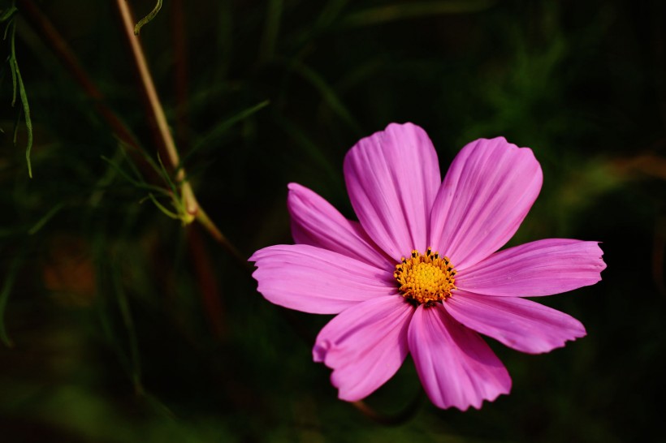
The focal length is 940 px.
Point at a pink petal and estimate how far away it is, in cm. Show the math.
Position in the image: (535, 269)
Endpoints: (456, 281), (602, 260)
Size in pixels = √((602 − 456)² + (281 − 260)²) = 148 px
True size ≈ 3.0 cm
Distance from the camera = focal length × true size ÷ size in pixels = 940 × 3.0 ÷ 148 = 19.1 cm
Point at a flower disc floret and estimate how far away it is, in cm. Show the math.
Position in the image: (425, 277)
Endpoints: (393, 273), (455, 281)
Size in pixels = √((455 − 393)² + (281 − 273)²) = 63 px
True size ≈ 1.3 cm
Distance from the camera = focal length × true size ÷ size in pixels = 940 × 1.3 ÷ 63 = 19.4 cm
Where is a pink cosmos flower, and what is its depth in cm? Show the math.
Position in the image: (427, 267)
Endpoints: (252, 260), (600, 277)
Size in pixels = √((600 − 252)² + (277 − 260)²) = 348 px
True size ≈ 7.3 cm
Distance from the camera = focal length × true size ÷ size in pixels = 940 × 7.3 ÷ 348 = 19.7 cm
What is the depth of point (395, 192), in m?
0.207
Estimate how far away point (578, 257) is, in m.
0.186
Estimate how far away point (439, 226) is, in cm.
20.8
